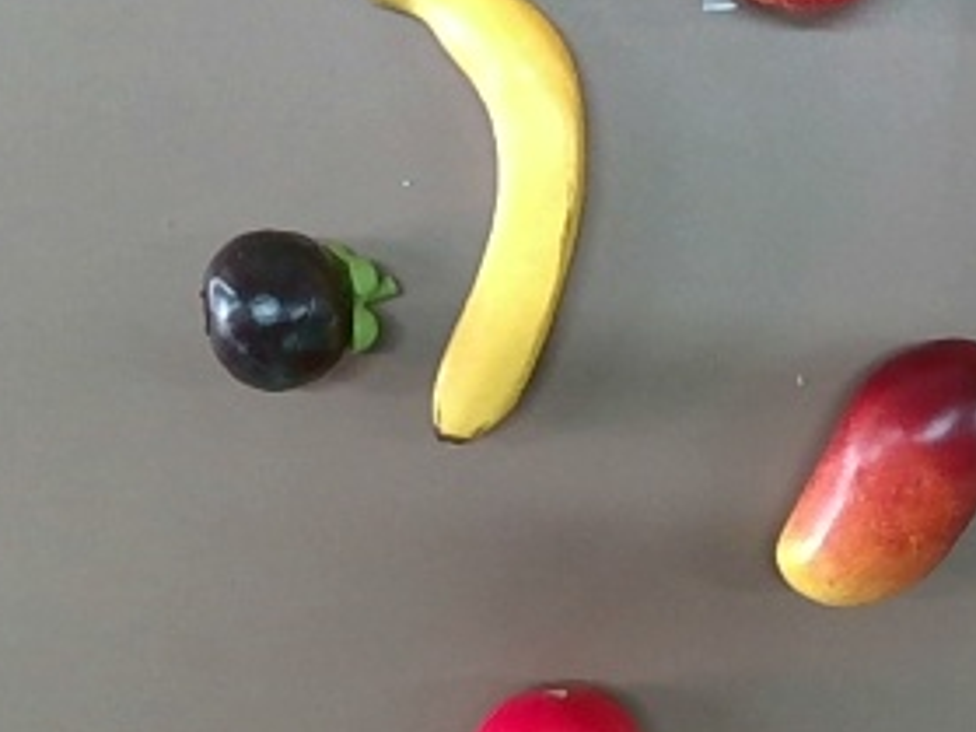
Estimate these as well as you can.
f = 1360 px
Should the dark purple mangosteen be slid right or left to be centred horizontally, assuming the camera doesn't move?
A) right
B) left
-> A
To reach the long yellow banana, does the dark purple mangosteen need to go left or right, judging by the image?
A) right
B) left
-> A
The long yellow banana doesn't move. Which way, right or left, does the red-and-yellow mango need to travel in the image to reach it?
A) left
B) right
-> A
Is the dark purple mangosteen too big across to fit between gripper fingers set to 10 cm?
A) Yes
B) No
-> B
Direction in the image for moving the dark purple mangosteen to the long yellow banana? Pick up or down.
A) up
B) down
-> A
